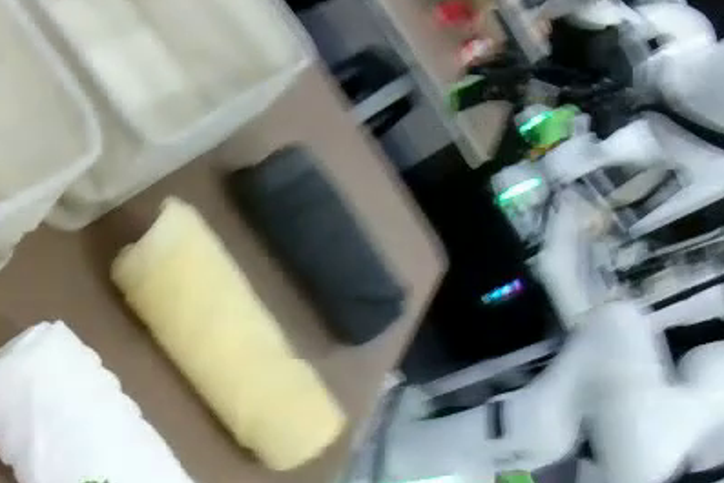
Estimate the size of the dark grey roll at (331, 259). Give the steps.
Physical span: about 19.8 cm
Opposite edges: (261, 163), (382, 330)
Span in the image = sqrt((382 - 261)^2 + (330 - 163)^2) = 206 px
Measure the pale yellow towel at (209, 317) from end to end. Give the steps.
Physical span: about 20.4 cm
Opposite edges: (146, 235), (315, 454)
Span in the image = sqrt((315 - 146)^2 + (454 - 235)^2) = 277 px
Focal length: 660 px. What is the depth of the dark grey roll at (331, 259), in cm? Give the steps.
Distance = focal length * physical span / span in the image = 660 * 19.8 / 206 = 63.4 cm
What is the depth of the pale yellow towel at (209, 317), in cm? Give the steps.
Distance = focal length * physical span / span in the image = 660 * 20.4 / 277 = 48.6 cm
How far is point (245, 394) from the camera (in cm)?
46.9
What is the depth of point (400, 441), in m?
0.91
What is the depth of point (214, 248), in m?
0.46
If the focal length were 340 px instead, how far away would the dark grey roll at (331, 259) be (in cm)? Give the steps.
Distance = focal length * physical span / span in the image = 340 * 19.8 / 206 = 32.7 cm
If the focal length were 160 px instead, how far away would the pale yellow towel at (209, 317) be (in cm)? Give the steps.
Distance = focal length * physical span / span in the image = 160 * 20.4 / 277 = 11.8 cm
